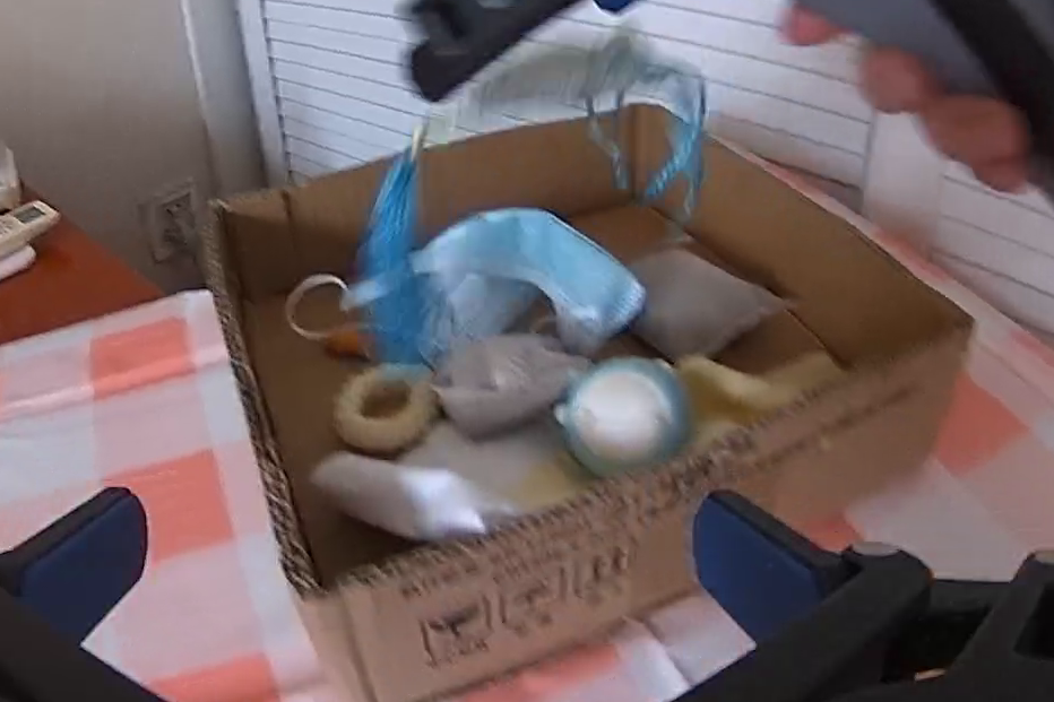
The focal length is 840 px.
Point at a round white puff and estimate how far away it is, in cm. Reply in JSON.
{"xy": [620, 417], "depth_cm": 27.8}
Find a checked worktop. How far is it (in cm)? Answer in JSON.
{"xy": [44, 430], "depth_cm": 38.5}
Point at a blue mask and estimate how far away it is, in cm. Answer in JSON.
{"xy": [523, 274], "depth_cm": 38.3}
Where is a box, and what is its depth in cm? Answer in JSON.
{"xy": [657, 556], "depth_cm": 24.9}
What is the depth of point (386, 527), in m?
0.270
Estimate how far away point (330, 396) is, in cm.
36.8
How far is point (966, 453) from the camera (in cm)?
30.6
